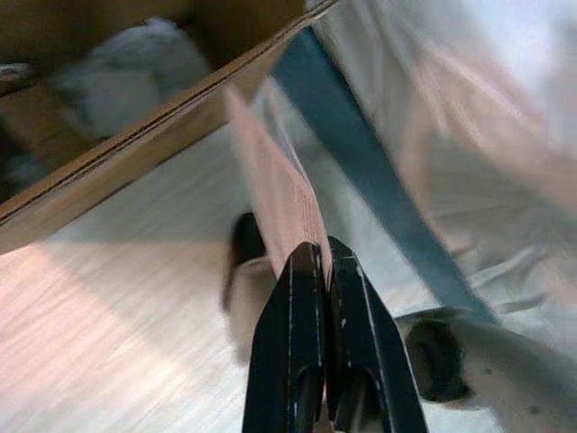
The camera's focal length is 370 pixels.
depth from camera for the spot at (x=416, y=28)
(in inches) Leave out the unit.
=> 12.9
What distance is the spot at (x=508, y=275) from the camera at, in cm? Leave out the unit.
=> 44.6
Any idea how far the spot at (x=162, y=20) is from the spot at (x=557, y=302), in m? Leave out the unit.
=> 0.598
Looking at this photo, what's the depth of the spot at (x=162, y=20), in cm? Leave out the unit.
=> 48.4
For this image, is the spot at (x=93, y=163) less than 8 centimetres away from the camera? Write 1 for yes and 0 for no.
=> 0
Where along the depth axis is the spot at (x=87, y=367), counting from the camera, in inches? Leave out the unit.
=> 21.8
